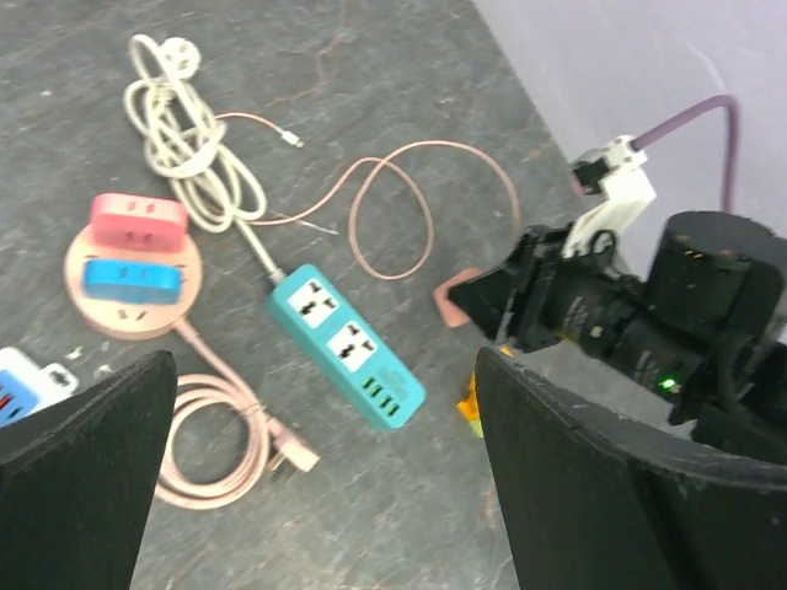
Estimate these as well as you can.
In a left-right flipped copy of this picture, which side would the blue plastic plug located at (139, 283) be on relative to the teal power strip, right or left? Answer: Right.
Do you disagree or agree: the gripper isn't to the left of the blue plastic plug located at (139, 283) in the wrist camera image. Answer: Agree.
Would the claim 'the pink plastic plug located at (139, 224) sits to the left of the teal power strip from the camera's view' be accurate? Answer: Yes.
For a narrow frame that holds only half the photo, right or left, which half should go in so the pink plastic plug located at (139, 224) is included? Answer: Left.
